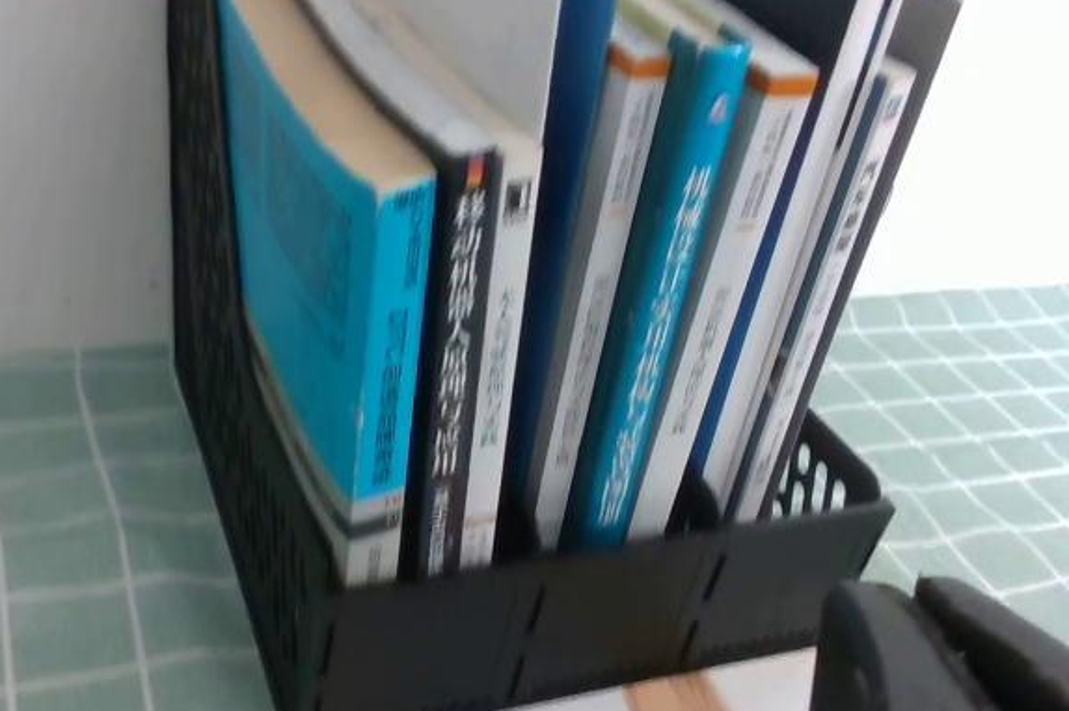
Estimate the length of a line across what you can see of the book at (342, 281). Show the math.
Real size: about 18.2 cm
Endpoints: (320, 42), (370, 581)
Apparent size = sqrt((370 - 320)^2 + (581 - 42)^2) = 541 px
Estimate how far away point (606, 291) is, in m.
0.381
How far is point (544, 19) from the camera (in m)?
0.306
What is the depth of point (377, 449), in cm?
35.6
